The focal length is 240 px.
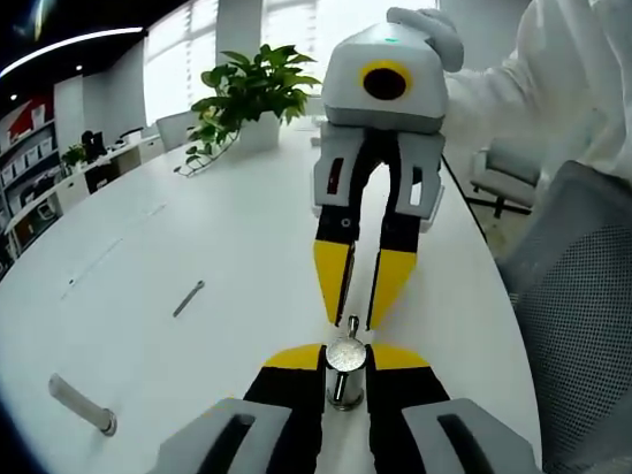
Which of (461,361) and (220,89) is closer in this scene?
(461,361)

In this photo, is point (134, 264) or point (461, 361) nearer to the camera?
point (461, 361)

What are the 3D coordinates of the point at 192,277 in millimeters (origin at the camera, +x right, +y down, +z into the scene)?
(-142, 46, 251)

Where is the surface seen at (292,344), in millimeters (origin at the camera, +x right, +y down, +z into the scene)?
(-20, 85, 180)

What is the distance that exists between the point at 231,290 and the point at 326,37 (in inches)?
97.93

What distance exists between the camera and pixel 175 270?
261mm

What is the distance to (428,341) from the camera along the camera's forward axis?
170mm

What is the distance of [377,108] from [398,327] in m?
0.168

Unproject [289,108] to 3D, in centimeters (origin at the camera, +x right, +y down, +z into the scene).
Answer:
(-10.1, -44.3, 75.9)

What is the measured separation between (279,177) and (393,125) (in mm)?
394

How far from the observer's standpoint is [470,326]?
0.174 metres

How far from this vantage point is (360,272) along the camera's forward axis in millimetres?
249

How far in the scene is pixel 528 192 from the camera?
43.33 inches

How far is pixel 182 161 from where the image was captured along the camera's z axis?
29.93 inches

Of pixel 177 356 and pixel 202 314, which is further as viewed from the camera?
pixel 202 314

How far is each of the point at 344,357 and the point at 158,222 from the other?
409 millimetres

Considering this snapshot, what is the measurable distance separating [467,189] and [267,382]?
8.090 feet

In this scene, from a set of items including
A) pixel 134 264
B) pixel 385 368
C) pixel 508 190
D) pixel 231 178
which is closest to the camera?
pixel 385 368

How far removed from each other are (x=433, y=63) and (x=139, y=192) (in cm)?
70.2

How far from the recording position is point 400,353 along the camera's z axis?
9.2cm

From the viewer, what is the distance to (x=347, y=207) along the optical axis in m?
0.141

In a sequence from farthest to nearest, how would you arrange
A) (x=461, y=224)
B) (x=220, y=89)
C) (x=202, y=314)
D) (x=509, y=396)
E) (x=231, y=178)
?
1. (x=220, y=89)
2. (x=231, y=178)
3. (x=461, y=224)
4. (x=202, y=314)
5. (x=509, y=396)

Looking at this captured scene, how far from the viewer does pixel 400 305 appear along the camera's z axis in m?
0.207
